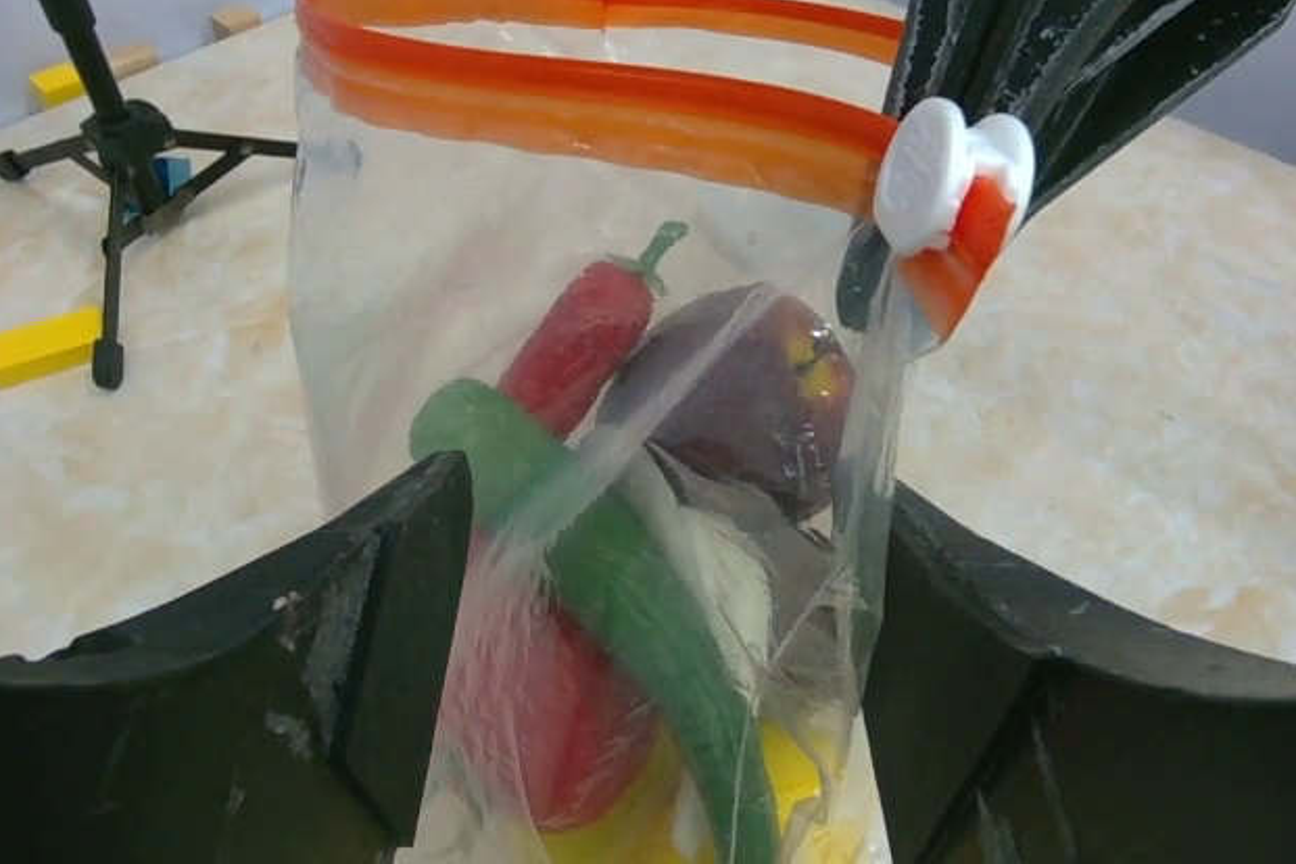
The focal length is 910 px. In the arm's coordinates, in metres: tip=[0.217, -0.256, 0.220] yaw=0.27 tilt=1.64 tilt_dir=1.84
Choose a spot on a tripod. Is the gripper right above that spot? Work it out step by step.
Tripod: at (130, 132)
Going straight down, the gripper lands at: (618, 858)
Offset right in the image ≈ -0.245 m
Offset up in the image ≈ 0.292 m
Image right, in the arm's axes = (cos(yaw), sin(yaw)) = (cos(0.27), sin(0.27)) = (0.964, 0.267)
Image up, in the arm's axes = (-sin(yaw), cos(yaw)) = (-0.267, 0.964)
Move = offset right × image right + offset up × image up = -0.245 × (0.964, 0.267) + 0.292 × (-0.267, 0.964) = (-0.314, 0.216) m
New position = tip + move = (0.217, -0.256) + (-0.314, 0.216) = (-0.097, -0.040) m
Length of the move = √((-0.314)² + 0.216²) = 0.381 m
Lined up (within 0.02 m)? 0.381 ≥ 0.02, so no
